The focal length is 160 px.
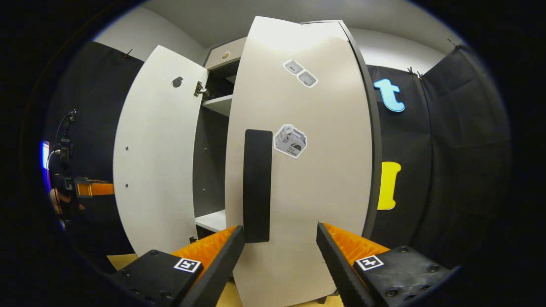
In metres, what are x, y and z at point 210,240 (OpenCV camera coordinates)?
(-0.052, 0.081, 0.105)

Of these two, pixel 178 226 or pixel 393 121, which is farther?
pixel 393 121

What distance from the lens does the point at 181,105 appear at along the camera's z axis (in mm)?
398

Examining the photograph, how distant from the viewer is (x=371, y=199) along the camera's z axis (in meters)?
0.225

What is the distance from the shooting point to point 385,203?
70.2 cm

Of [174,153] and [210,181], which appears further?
[210,181]

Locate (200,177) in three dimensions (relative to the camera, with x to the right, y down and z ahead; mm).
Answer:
(-242, 90, 486)

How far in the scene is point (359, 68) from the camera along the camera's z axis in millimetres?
250

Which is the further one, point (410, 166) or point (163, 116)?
point (410, 166)

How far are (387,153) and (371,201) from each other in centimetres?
69.9

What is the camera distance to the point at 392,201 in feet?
2.249

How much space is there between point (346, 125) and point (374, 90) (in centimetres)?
84.2

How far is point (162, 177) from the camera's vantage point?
1.147 ft

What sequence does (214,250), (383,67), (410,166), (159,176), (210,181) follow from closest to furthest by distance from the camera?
(214,250), (159,176), (210,181), (410,166), (383,67)

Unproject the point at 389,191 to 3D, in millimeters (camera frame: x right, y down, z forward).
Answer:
(671, 244, 701)

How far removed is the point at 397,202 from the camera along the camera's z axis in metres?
0.671

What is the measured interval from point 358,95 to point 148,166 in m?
0.512

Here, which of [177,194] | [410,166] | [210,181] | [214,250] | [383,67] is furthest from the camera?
[383,67]

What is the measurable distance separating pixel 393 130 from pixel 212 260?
1.010 m

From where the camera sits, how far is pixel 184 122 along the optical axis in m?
0.414

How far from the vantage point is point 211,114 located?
0.528 m

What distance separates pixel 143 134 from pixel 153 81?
0.169 metres

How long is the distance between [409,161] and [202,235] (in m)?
1.108
